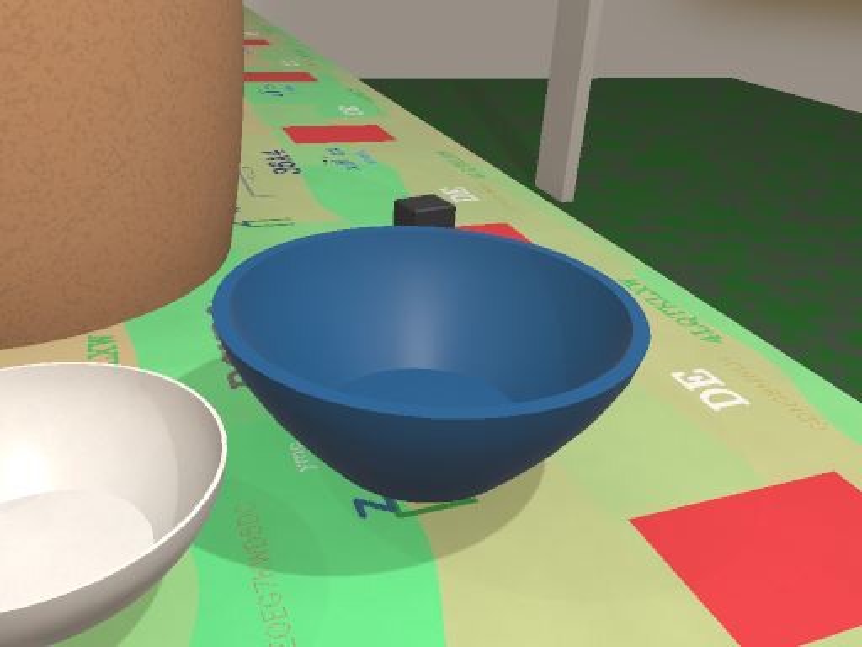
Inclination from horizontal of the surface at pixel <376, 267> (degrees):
64°
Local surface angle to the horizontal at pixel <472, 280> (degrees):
62°
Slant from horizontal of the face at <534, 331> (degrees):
57°
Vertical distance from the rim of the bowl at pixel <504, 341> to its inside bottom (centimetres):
4.3 cm
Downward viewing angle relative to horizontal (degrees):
27°
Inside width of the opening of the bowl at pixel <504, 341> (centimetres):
11.8 cm
